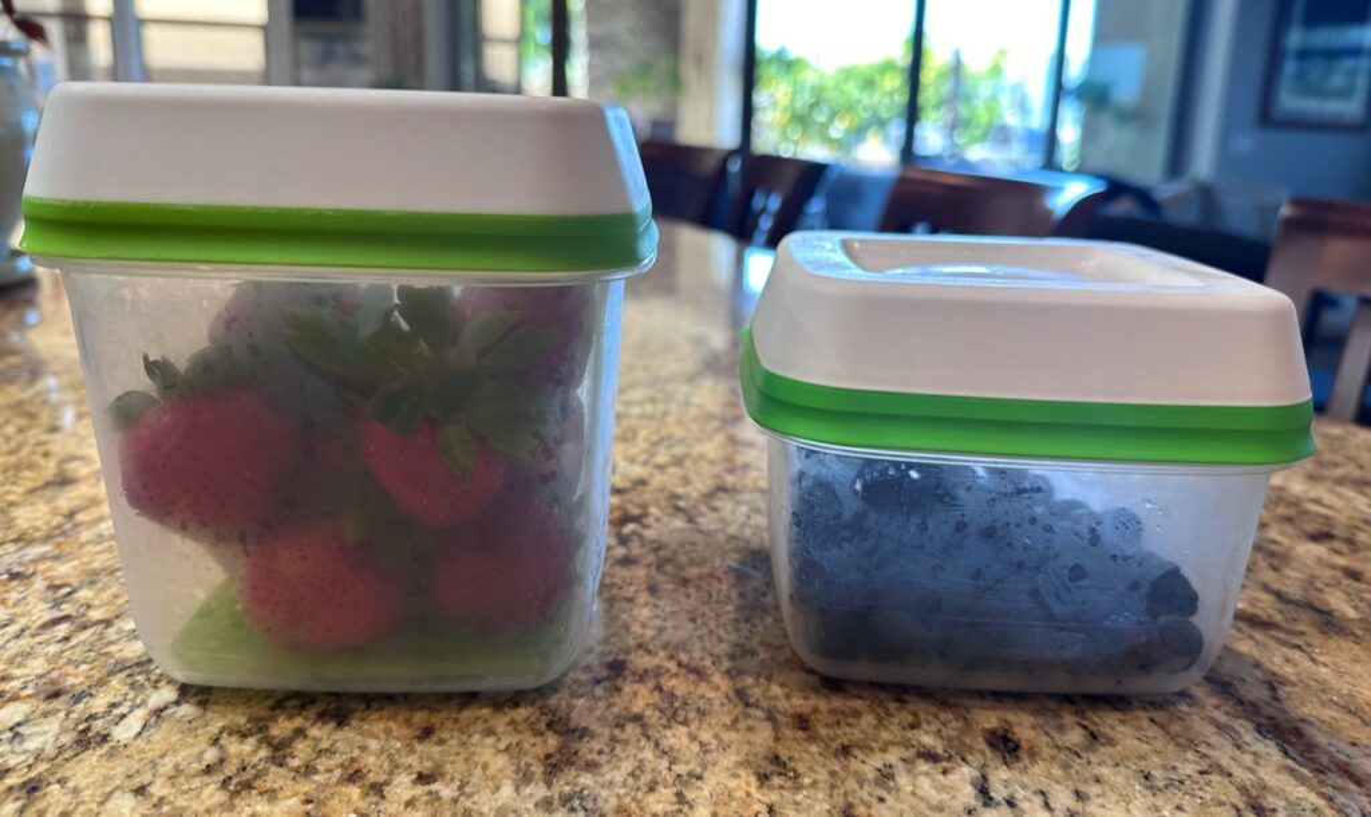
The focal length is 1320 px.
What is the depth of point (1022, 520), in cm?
39.3
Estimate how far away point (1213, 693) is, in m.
0.43
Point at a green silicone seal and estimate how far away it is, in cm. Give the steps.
Position in the image: (338, 235)
Edges: (24, 229), (655, 245)
Apparent size = sqrt((655 - 24)^2 + (245 - 229)^2) = 631 px
Physical size ≈ 16.5 cm
Distance from the camera = focal length * physical size / apparent size = 1320 * 16.5 / 631 = 34.5 cm
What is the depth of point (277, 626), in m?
0.39
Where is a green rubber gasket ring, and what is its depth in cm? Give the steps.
Position in the image: (1024, 425)
Edges: (745, 401), (1312, 442)
Apparent size = sqrt((1312 - 745)^2 + (442 - 401)^2) = 568 px
Physical size ≈ 16.1 cm
Distance from the camera = focal length * physical size / apparent size = 1320 * 16.1 / 568 = 37.4 cm
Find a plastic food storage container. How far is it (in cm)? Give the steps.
Position in the image: (347, 370)
Edges: (226, 91), (484, 689)
Apparent size = sqrt((484 - 226)^2 + (689 - 91)^2) = 651 px
Physical size ≈ 18.0 cm
Distance from the camera = focal length * physical size / apparent size = 1320 * 18.0 / 651 = 36.5 cm
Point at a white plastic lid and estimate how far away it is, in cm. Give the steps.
Position in the image: (338, 177)
Edges: (31, 172), (644, 188)
Apparent size = sqrt((644 - 31)^2 + (188 - 172)^2) = 613 px
Physical size ≈ 16.1 cm
Distance from the camera = focal length * physical size / apparent size = 1320 * 16.1 / 613 = 34.7 cm
